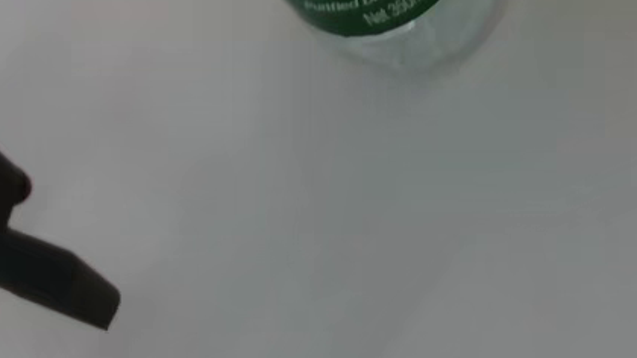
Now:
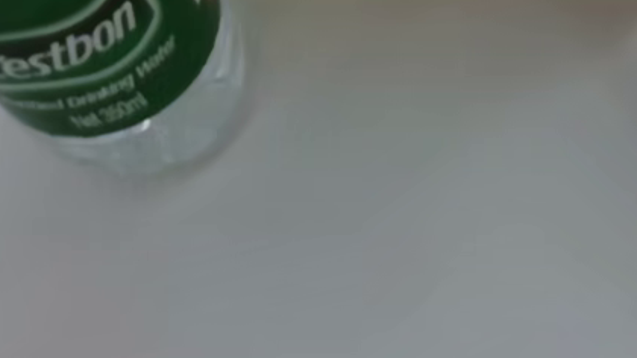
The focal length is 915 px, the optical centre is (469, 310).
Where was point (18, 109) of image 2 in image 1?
[314, 13]
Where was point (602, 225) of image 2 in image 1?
out of view
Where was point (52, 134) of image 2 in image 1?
[344, 36]
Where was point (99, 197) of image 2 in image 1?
[378, 97]
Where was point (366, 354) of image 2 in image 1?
[633, 215]
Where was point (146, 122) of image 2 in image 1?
[423, 15]
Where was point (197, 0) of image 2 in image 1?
out of view
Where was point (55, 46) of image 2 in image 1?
out of view
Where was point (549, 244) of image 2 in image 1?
out of view
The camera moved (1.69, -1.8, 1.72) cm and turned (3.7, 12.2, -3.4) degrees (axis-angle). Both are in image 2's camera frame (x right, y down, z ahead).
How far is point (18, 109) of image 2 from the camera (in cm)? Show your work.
Match in image 1: (314, 13)
Lens distortion: small
With the camera's turn undone = (314, 13) rotated by (-3.7, -12.2, 3.4) degrees = (126, 47)
Parallax in x = 126 - 18 = 108 px
Pixels from centre = 126 - 469 = -343 px
Depth = (focal length · move right - pixels from centre · move ahead) / parallax = (915 · 1.69 - (-343) · 1.72) / 108 = (1546.35 - (-589.96)) / 108 = 2136.31 / 108 = 19.8 cm
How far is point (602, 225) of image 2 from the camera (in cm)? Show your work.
Match in image 1: out of view, so can't triangulate
Depth ≈ 22.0 cm
